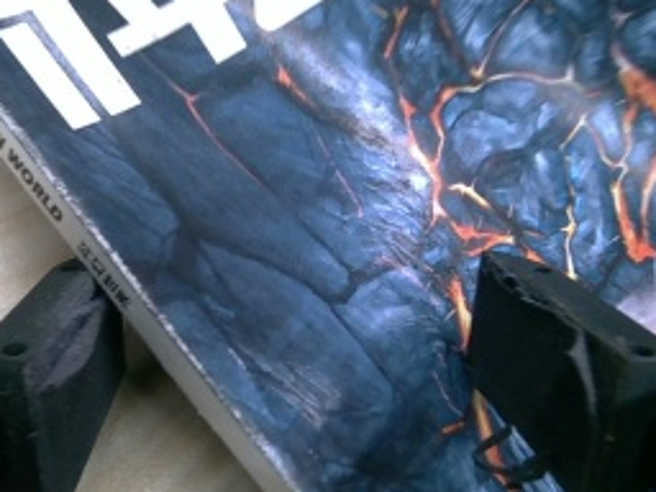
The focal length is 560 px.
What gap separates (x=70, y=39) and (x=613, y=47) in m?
0.12

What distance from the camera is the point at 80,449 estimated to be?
69mm

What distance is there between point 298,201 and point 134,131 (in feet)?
0.09

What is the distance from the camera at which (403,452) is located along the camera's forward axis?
0.287 feet

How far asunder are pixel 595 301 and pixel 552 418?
0.69 inches

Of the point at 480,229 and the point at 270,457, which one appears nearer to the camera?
the point at 270,457

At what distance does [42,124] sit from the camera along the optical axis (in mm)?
72

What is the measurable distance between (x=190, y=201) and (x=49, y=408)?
35 millimetres

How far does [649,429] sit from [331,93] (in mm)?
68

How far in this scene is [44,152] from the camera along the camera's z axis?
7.1 centimetres

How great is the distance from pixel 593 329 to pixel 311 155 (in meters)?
0.05

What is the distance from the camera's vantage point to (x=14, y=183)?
4.29 inches

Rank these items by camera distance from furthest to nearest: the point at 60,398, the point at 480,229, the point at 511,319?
the point at 480,229
the point at 511,319
the point at 60,398

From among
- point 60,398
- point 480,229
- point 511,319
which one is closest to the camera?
point 60,398

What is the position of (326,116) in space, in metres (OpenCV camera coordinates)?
(-0.001, -0.022, 0.098)

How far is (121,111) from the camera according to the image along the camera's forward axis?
80 millimetres

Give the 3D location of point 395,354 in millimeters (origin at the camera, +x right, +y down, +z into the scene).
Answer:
(11, 18, 92)

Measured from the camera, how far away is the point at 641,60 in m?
0.14

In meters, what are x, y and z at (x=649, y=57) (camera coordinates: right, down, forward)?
(0.075, -0.044, 0.144)

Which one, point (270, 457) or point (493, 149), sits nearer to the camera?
point (270, 457)

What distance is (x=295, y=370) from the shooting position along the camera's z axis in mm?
81

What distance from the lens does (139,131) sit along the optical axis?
3.17 inches
